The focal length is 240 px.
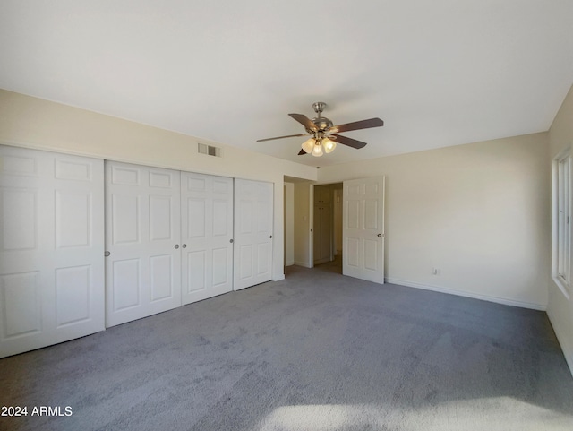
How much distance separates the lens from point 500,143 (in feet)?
11.7

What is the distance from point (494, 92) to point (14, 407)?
4.57m

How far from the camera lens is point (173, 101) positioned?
248 cm

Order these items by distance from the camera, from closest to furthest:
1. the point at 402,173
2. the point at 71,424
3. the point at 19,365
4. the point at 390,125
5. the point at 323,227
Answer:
the point at 71,424, the point at 19,365, the point at 390,125, the point at 402,173, the point at 323,227

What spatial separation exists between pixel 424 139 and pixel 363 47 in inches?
99.6

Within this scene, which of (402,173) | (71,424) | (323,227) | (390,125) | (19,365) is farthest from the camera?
(323,227)

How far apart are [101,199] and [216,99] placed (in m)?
1.70

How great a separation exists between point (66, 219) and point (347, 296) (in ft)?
12.3

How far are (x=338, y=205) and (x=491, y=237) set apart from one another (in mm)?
4637

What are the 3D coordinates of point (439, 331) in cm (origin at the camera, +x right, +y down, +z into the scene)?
(172, 130, 275)

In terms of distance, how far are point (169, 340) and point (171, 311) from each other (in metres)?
0.83

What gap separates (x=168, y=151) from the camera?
326 cm

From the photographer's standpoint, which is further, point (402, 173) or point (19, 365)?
point (402, 173)

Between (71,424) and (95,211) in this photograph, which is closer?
(71,424)

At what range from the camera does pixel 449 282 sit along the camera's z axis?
159 inches

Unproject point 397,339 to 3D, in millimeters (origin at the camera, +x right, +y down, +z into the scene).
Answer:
(1180, 1308, 2578)

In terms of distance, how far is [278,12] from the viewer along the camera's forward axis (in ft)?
4.55

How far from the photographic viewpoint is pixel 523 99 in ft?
7.83

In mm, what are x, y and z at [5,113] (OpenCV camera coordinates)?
(-2538, -923, 2203)

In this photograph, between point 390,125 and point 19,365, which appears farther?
point 390,125

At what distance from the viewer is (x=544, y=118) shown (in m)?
2.87

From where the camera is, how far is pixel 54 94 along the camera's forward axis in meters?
2.31

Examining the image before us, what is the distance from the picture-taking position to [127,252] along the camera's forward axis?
2975mm
